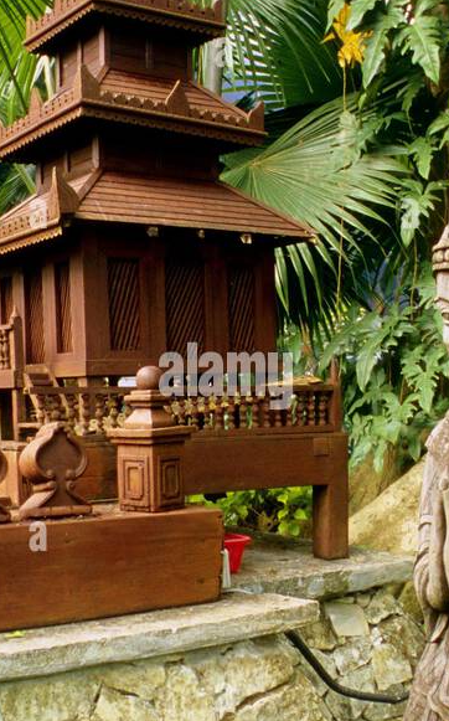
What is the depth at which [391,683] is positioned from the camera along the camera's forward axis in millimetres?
3695

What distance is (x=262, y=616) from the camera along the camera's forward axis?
2764 millimetres

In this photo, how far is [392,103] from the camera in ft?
17.6

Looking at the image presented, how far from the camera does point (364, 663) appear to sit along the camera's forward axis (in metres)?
3.64

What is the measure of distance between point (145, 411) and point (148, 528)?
357mm

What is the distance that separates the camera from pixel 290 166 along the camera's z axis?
539cm

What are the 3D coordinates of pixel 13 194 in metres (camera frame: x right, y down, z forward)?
(-1.34, -1.04, 5.79)

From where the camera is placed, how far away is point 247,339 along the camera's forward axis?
3733mm

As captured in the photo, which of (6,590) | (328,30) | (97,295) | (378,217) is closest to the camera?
(6,590)

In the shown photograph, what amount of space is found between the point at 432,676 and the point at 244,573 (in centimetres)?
142

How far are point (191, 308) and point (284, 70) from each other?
9.84 ft

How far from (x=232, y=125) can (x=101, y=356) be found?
111 cm

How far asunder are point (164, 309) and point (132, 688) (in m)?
1.47

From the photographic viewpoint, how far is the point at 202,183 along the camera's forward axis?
3.69 m

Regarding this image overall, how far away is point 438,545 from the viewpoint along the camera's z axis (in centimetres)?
197

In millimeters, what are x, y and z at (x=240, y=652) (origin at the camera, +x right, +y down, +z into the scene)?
(49, 929, 2773)

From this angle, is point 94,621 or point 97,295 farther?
point 97,295

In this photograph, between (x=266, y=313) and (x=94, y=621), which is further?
(x=266, y=313)

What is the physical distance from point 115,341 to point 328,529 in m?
1.21

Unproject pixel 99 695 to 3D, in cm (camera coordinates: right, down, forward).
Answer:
(-35, 95, 247)

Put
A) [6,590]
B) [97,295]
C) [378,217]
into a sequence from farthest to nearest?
[378,217] > [97,295] > [6,590]

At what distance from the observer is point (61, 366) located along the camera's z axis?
336 centimetres

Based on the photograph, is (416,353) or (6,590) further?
(416,353)
